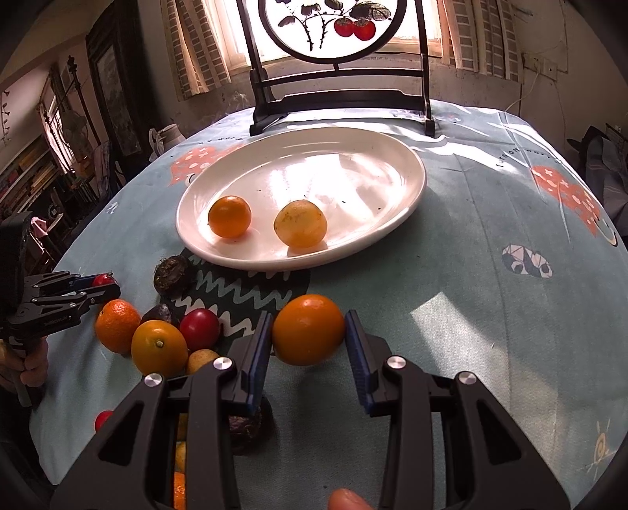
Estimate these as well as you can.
Question: distance from camera to pixel [127, 314]?
[A] 0.145 m [B] 0.258 m
Answer: [A] 0.145 m

Question: what is distance of pixel [181, 269] to the camera
[A] 0.100 m [B] 0.029 m [C] 0.054 m [D] 0.186 m
Answer: [D] 0.186 m

Question: What's the distance from my viewpoint to pixel [146, 242]?
[A] 0.784 m [B] 0.252 m [C] 0.444 m
Answer: [B] 0.252 m

Question: Say how much deeper pixel [319, 120] sits than pixel [425, 313].
[A] 0.644 m [B] 0.063 m [C] 0.296 m [D] 0.136 m
Answer: [C] 0.296 m

Question: From pixel [425, 313], how far is pixel [319, 120]?
[A] 0.740 m [B] 0.430 m
Answer: [B] 0.430 m

Question: which one is more distant pixel [241, 341] or pixel [186, 205]
[A] pixel [186, 205] [B] pixel [241, 341]
Answer: [A] pixel [186, 205]

